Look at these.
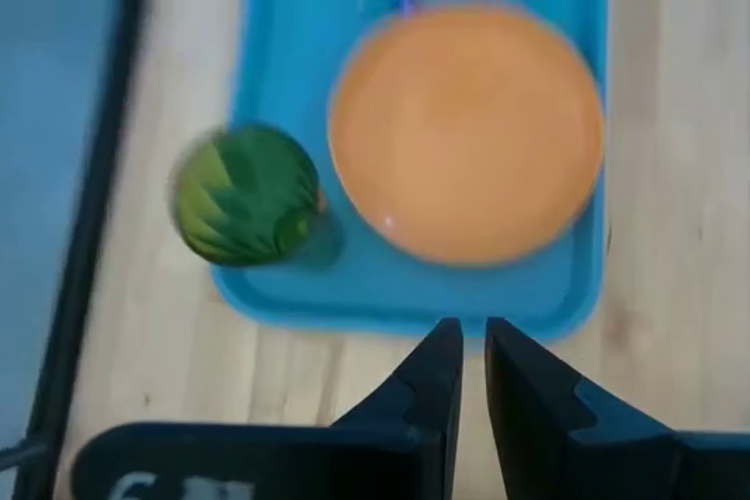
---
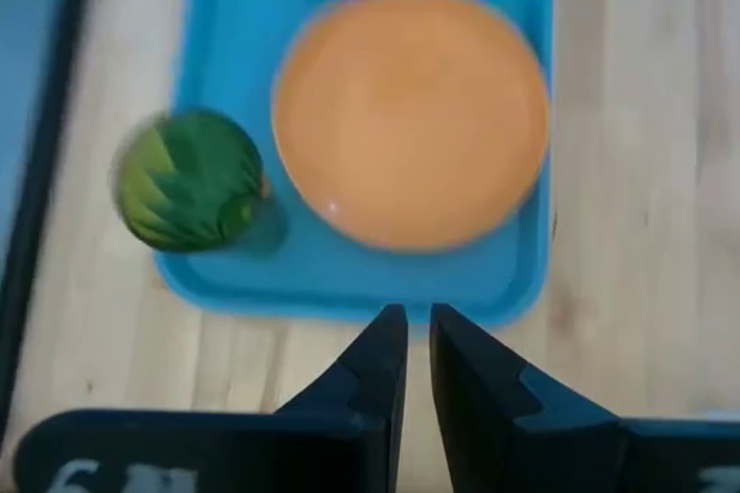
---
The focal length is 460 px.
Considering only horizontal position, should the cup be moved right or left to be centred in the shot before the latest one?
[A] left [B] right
B
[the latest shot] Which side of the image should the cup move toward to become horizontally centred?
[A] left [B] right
B
